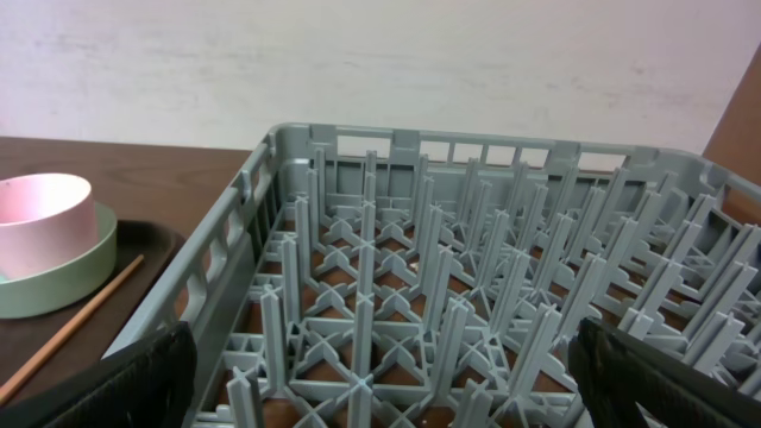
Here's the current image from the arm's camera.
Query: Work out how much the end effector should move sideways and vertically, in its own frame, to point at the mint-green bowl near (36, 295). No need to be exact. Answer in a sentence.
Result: Move the gripper 25 centimeters left and 10 centimeters down.
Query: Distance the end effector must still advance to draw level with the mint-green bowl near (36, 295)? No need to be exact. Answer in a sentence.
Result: The mint-green bowl near (36, 295) is 15 centimeters ahead.
